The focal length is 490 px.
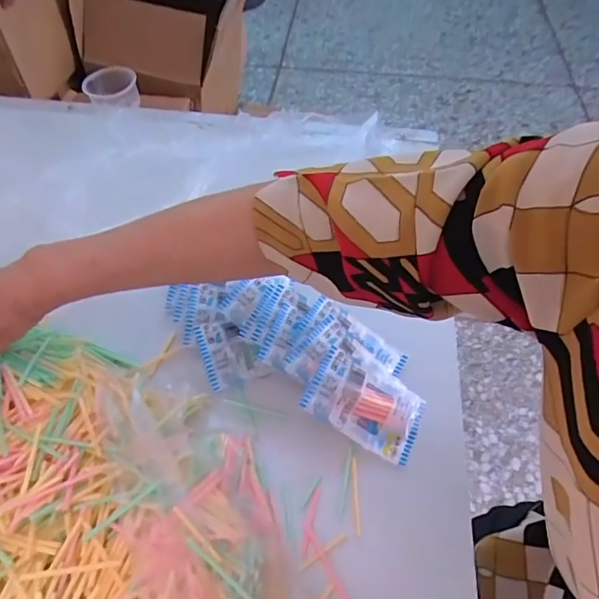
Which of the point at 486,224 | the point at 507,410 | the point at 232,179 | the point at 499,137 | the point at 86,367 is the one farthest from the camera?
the point at 499,137

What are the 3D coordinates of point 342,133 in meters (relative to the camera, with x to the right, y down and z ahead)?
(0.063, -0.243, 0.715)

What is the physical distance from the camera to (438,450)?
0.430m

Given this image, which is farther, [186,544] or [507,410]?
[507,410]

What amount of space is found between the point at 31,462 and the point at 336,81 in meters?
2.634

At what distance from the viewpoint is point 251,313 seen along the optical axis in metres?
0.464

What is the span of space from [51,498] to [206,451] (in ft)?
0.363

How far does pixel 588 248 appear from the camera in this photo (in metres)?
0.206

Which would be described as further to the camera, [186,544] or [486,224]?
[186,544]

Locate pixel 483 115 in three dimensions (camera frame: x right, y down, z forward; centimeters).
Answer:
(94.4, -94.4, 249.3)

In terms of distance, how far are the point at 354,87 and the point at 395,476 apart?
2.560 meters

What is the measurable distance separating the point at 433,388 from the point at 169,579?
274mm

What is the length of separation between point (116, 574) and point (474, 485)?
3.136ft

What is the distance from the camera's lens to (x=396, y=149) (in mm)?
689

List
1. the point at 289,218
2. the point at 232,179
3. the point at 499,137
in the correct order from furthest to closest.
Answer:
the point at 499,137, the point at 232,179, the point at 289,218

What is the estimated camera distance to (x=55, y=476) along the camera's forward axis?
339mm

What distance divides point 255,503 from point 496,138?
232.3cm

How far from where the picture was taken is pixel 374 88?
2.674 metres

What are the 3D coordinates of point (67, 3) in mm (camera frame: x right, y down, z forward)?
(-427, -545, 894)

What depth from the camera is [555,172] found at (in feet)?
0.706

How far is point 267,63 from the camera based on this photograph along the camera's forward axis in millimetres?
2485

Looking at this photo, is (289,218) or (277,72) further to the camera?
(277,72)

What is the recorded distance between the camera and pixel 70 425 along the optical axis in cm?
38.3
